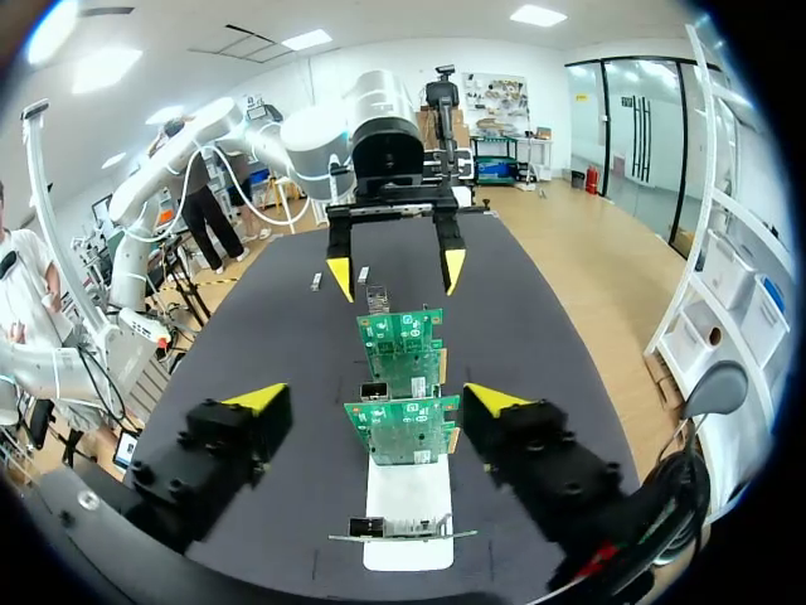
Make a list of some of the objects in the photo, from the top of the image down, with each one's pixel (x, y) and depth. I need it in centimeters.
- white pegboard: [503, 98]; 285.1 cm
- white metal shelf: [543, 170]; 336.0 cm
- red fire extinguisher: [592, 174]; 281.1 cm
- green circuit board: [402, 351]; 22.0 cm
- green circuit board: [414, 430]; 15.7 cm

